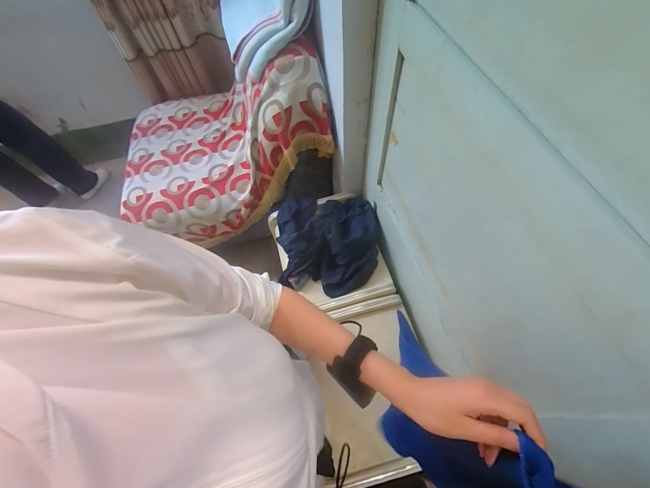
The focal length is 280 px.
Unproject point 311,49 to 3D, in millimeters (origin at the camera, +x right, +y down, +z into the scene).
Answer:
(-46, -653, 958)

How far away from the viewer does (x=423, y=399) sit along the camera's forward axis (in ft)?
0.979

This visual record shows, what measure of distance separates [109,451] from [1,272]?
9.1cm

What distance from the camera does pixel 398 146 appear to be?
2.562 feet

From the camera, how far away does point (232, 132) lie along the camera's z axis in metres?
1.397

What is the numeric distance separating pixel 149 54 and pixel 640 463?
2.003m

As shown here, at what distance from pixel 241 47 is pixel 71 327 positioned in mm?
1089

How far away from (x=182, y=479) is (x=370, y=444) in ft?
2.539

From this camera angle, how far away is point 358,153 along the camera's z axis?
1045mm

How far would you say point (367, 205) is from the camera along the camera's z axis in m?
1.107

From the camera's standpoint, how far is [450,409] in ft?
0.934

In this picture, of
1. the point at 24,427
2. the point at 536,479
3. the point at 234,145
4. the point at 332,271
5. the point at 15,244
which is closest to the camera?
the point at 24,427

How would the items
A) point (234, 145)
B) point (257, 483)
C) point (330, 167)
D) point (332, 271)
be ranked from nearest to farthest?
1. point (257, 483)
2. point (332, 271)
3. point (330, 167)
4. point (234, 145)

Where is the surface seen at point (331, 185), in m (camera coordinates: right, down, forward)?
(0.028, -0.263, 1.282)

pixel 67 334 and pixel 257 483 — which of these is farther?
pixel 257 483

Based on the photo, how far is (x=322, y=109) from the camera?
97.3 cm

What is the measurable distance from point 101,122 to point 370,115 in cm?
171.0

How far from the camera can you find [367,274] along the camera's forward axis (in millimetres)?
1000

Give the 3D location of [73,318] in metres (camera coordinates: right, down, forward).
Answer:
(-0.120, 0.035, 0.135)

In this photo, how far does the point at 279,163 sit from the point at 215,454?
1.032m

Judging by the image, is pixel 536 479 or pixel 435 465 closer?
pixel 536 479

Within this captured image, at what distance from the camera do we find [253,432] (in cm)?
18.1
